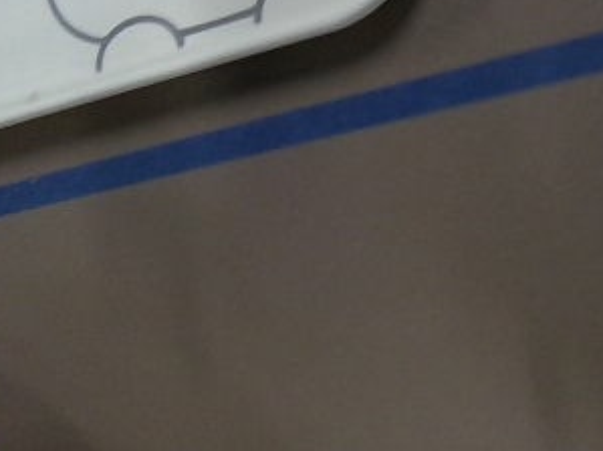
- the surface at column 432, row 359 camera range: 25.1 cm.
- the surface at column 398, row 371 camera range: 25.4 cm.
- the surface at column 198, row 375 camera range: 27.9 cm.
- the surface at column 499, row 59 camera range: 24.3 cm.
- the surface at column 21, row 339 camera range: 30.5 cm.
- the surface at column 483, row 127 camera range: 24.5 cm.
